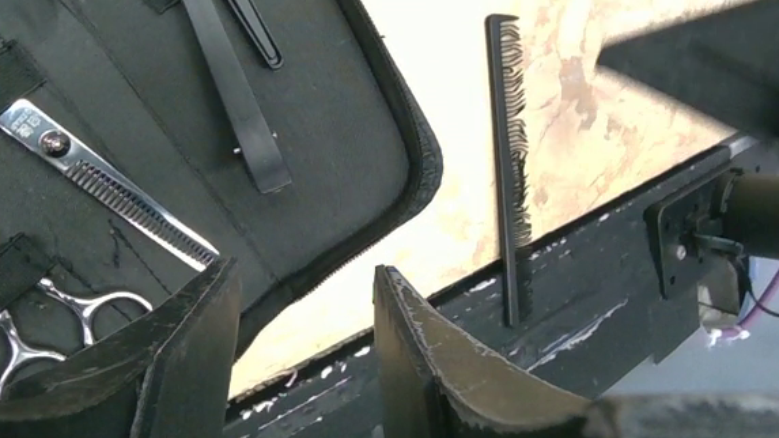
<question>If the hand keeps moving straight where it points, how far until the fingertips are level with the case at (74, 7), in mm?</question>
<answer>94 millimetres along the approach axis.</answer>
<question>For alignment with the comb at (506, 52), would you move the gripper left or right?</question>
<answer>Right, judging by the image.</answer>
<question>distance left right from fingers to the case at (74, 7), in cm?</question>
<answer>About 8.1 centimetres left.</answer>
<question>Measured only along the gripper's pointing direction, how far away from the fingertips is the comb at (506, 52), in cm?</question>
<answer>About 18.0 centimetres along the axis.</answer>
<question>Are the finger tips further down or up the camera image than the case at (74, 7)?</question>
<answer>In the camera image, the finger tips appear further down.</answer>
